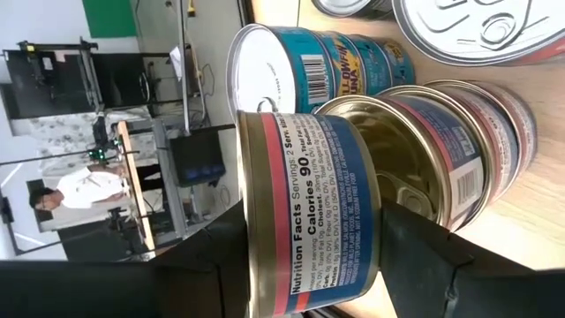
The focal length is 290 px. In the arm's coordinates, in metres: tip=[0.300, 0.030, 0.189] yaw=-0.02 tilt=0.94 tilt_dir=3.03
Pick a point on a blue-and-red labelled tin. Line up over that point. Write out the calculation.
Blue-and-red labelled tin: pixel (308, 212)
Where the gripper would land: (483, 152)
Offset right in the image ~ 0.018 m, after correcting for the viewing angle (in raw pixels, the point is left of the landing spot)
Offset up in the image ~ 0.011 m, after correcting for the viewing angle (in raw pixels, the point is below the landing spot)
Image right, in the arm's axes = (cos(yaw), sin(yaw)) = (cos(-0.02), sin(-0.02)) = (1.000, -0.020)
Image up, in the arm's axes = (-sin(yaw), cos(yaw)) = (0.020, 1.000)
Move = offset right * image right + offset up * image up = 0.018 * (1.000, -0.020) + 0.011 * (0.020, 1.000) = (0.018, 0.011) m
Target = tip + move = (0.300, 0.030) + (0.018, 0.011) = (0.318, 0.041) m
Length of the move = sqrt(0.018**2 + 0.011**2) = 0.021 m
Lined up before the move (within 0.02 m)? 0.021 >= 0.02, so no
